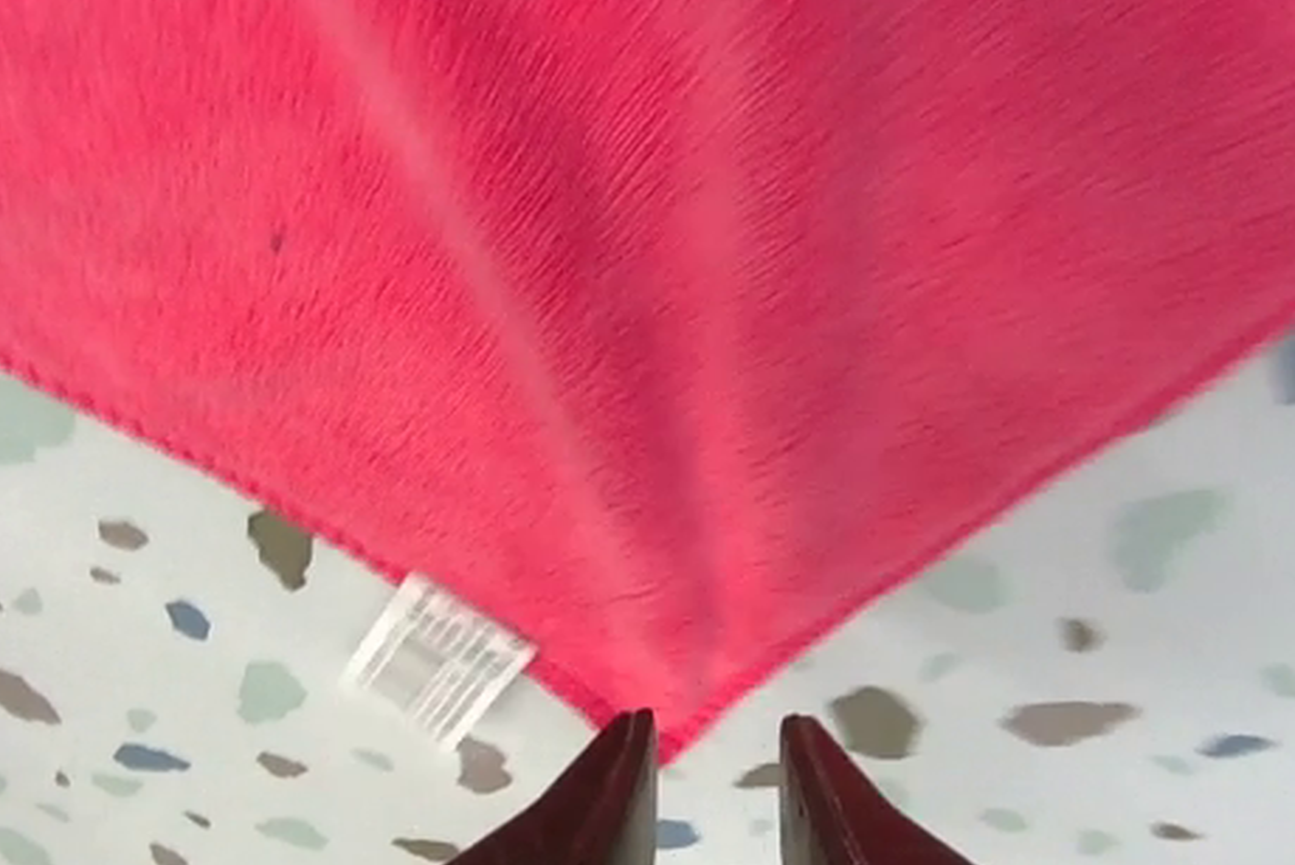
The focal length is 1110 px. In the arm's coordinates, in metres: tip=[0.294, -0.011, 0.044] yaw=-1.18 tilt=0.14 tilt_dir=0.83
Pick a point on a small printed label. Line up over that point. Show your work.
Small printed label: at (437, 657)
Going straight down, the gripper lands at: (726, 542)
Gap right in the image ≈ -0.052 m
Gap up in the image ≈ -0.033 m
Image right, in the arm's axes = (cos(yaw), sin(yaw)) = (cos(-1.18), sin(-1.18)) = (0.381, -0.925)
Image up, in the arm's axes = (-sin(yaw), cos(yaw)) = (0.925, 0.381)
Move = gap right × image right + gap up × image up = -0.052 × (0.381, -0.925) + (-0.033) × (0.925, 0.381) = (-0.050, 0.036) m
Goal = tip + move = (0.294, -0.011) + (-0.050, 0.036) = (0.244, 0.025) m
Length of the move = √((-0.050)² + 0.036²) = 0.062 m
Lined up already (within 0.02 m)? 0.062 ≥ 0.02, so no
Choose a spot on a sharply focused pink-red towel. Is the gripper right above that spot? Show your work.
Sharply focused pink-red towel: at (646, 263)
Going straight down, the gripper lands at: (726, 542)
Gap right in the image ≈ -0.010 m
Gap up in the image ≈ 0.049 m
Image right, in the arm's axes = (cos(yaw), sin(yaw)) = (cos(-1.18), sin(-1.18)) = (0.381, -0.925)
Image up, in the arm's axes = (-sin(yaw), cos(yaw)) = (0.925, 0.381)
Move = gap right × image right + gap up × image up = -0.010 × (0.381, -0.925) + 0.049 × (0.925, 0.381) = (0.042, 0.028) m
Goal = tip + move = (0.294, -0.011) + (0.042, 0.028) = (0.336, 0.017) m
Length of the move = √(0.042² + 0.028²) = 0.050 m
Lined up (within 0.02 m)? 0.050 ≥ 0.02, so no
